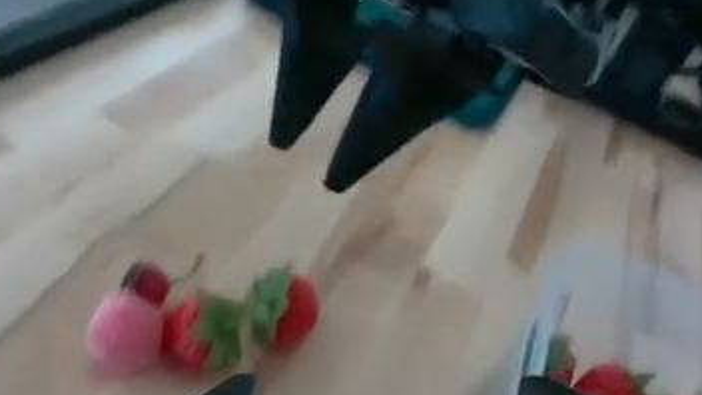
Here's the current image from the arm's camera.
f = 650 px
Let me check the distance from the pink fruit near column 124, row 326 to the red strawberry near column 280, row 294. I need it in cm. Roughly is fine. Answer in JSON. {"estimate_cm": 7}
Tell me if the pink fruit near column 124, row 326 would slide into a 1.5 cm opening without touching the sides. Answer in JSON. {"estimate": false}
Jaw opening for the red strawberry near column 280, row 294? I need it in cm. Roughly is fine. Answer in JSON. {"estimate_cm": 3}
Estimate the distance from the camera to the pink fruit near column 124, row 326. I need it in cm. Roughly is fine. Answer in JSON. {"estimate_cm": 26}
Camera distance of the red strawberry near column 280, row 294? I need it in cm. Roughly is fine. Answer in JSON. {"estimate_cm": 29}
